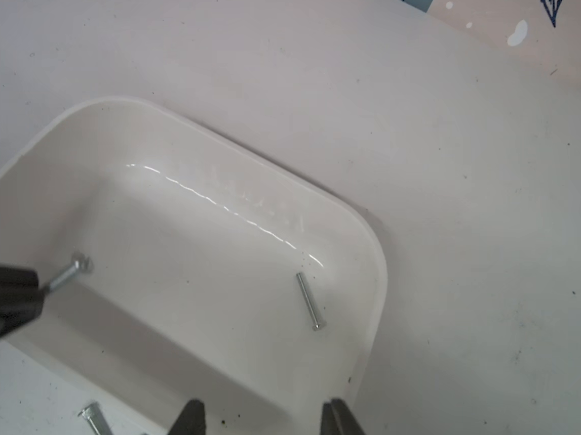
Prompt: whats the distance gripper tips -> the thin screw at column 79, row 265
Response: 21 centimetres.

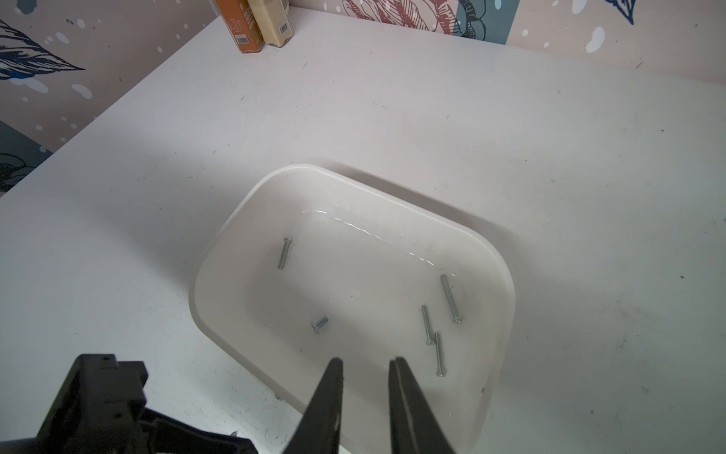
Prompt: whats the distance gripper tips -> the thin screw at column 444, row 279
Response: 18 centimetres.

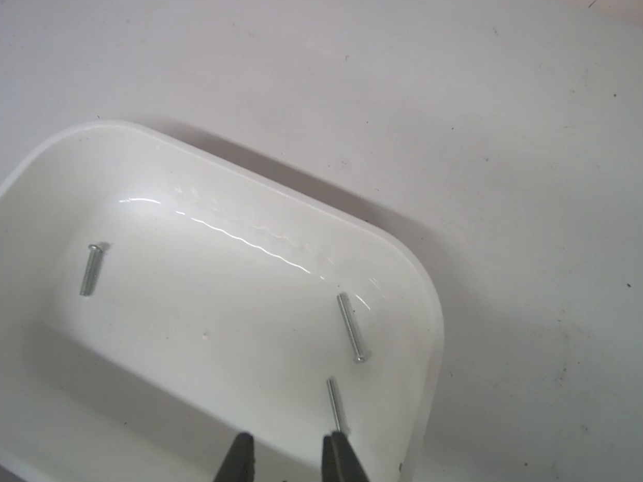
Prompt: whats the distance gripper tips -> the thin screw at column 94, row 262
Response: 20 centimetres.

